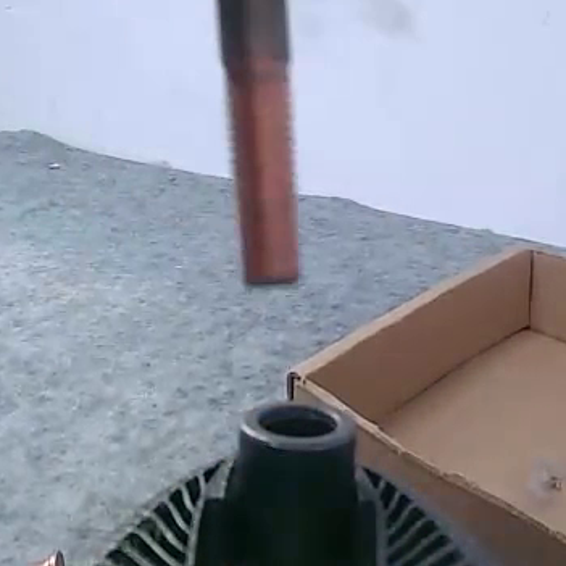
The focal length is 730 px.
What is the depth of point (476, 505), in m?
0.19
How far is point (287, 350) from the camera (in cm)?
32.8
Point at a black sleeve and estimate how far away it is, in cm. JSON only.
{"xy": [291, 524], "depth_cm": 10.9}
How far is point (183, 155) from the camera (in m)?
0.58
